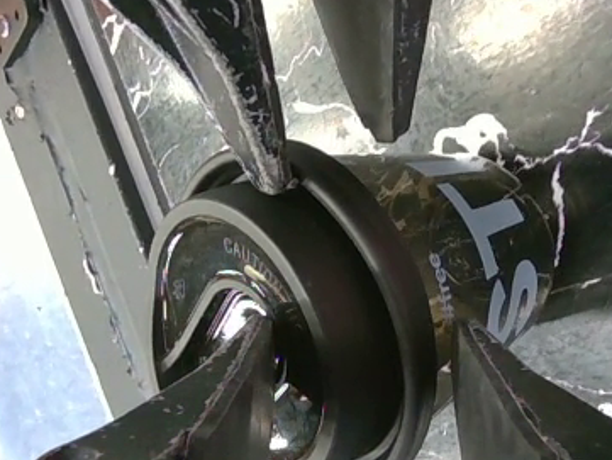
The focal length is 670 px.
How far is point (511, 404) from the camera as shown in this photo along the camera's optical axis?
9.1 centimetres

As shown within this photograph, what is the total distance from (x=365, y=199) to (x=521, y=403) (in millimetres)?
55

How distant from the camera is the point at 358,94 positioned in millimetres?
146

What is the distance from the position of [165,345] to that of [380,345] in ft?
0.218

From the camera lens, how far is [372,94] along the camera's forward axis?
0.458ft

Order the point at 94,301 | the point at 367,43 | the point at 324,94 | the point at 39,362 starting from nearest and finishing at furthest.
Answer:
1. the point at 367,43
2. the point at 324,94
3. the point at 94,301
4. the point at 39,362

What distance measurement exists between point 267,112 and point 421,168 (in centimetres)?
5.4

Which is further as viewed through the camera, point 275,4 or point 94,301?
point 94,301

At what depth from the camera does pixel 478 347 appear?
4.72 inches

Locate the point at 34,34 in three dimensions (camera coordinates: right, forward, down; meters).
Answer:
(-0.168, 0.434, -0.121)

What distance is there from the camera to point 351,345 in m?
0.130

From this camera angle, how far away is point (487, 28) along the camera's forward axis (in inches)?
8.12

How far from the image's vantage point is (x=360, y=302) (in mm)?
132

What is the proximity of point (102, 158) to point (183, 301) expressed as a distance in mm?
261

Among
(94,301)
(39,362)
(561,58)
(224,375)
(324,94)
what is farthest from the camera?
(39,362)

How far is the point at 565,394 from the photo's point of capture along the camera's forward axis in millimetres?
95

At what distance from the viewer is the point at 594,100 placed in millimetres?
185

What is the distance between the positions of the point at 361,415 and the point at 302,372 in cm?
1.5

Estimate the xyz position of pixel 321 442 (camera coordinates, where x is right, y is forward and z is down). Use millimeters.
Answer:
(3, 137, 44)

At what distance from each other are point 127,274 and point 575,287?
0.935ft

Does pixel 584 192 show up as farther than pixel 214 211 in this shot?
Yes

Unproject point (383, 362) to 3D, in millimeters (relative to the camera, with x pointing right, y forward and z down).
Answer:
(16, 134, 27)

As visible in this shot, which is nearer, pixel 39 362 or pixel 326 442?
pixel 326 442
